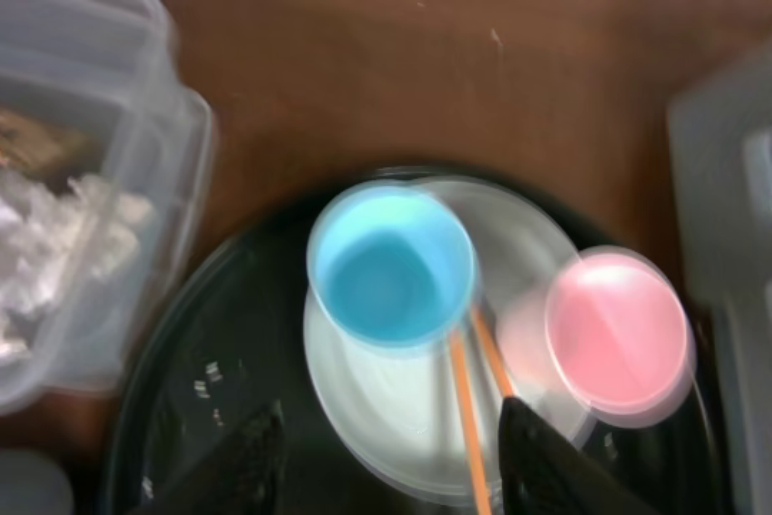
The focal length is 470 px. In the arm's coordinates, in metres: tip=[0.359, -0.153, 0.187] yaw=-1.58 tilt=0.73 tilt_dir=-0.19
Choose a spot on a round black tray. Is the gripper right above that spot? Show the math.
Round black tray: at (230, 326)
Going straight down, the gripper lands at: (342, 397)
Gap right in the image ≈ -0.067 m
Gap up in the image ≈ 0.040 m
Image right, in the arm's axes = (cos(yaw), sin(yaw)) = (cos(-1.58), sin(-1.58)) = (-0.009, -1.000)
Image up, in the arm's axes = (-sin(yaw), cos(yaw)) = (1.000, -0.009)
Move = gap right · image right + gap up · image up = -0.067 · (-0.009, -1.000) + 0.040 · (1.000, -0.009) = (0.041, 0.067) m
New position = tip + move = (0.359, -0.153) + (0.041, 0.067) = (0.400, -0.086) m
Length of the move = √(0.041² + 0.067²) = 0.079 m
Lined up (within 0.02 m)? 0.079 ≥ 0.02, so no
